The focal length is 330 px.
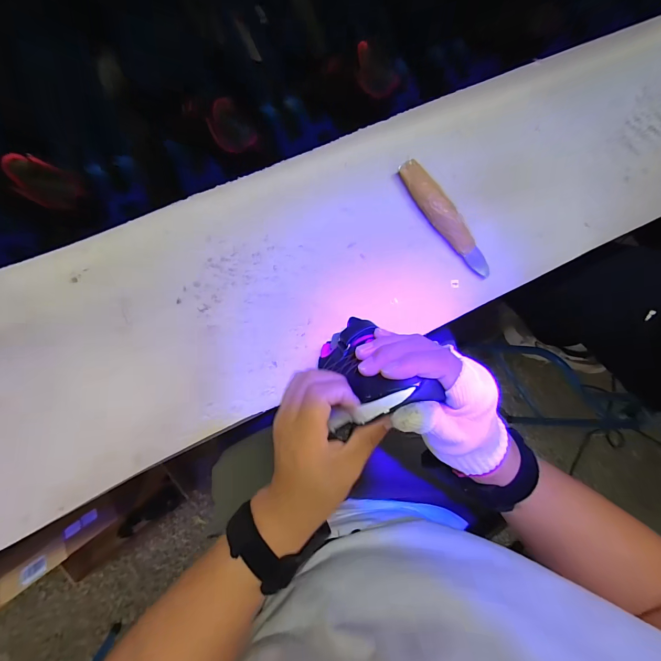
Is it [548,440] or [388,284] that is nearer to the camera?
[388,284]

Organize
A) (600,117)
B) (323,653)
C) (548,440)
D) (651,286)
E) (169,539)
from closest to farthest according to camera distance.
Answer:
1. (323,653)
2. (600,117)
3. (651,286)
4. (169,539)
5. (548,440)

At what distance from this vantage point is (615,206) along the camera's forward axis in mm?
444

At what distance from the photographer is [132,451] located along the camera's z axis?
1.133 ft

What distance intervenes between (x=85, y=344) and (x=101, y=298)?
5.3 centimetres

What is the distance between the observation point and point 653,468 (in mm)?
1160

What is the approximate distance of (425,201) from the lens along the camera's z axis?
0.385m

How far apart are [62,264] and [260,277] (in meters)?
0.203

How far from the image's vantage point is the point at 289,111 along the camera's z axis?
0.457 m

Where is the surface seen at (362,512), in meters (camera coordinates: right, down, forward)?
(0.041, 0.232, 0.417)

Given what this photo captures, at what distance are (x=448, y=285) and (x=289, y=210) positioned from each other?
0.698ft

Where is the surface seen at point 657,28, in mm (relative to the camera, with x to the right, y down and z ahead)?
(482, -446, 482)

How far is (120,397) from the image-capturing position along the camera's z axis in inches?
13.91

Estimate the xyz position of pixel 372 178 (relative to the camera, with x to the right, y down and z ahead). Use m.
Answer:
(0.052, -0.186, 0.399)

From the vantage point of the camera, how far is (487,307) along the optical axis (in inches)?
42.28

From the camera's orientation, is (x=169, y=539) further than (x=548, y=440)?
No

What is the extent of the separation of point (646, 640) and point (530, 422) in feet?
3.644

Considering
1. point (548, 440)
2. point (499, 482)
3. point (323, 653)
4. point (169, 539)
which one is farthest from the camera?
point (548, 440)

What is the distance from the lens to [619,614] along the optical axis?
0.766 ft

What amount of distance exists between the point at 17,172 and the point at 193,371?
0.282 metres

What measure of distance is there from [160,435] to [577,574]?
0.424 metres

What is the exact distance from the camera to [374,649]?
0.760 ft

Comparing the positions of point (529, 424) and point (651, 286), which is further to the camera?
point (529, 424)
